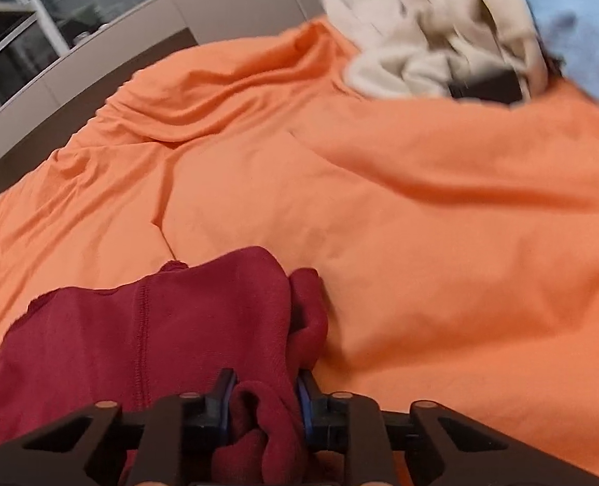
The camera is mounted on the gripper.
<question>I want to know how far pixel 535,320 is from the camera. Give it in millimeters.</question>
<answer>150 millimeters</answer>
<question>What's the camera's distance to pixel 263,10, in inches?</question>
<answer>57.0 inches</answer>
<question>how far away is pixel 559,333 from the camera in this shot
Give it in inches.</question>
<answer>5.7 inches</answer>
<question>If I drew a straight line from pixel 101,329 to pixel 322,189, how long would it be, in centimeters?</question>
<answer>16.2 centimeters</answer>
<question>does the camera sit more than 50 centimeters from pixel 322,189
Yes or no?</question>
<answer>No</answer>
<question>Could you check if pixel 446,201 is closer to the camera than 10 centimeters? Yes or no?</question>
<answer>No</answer>
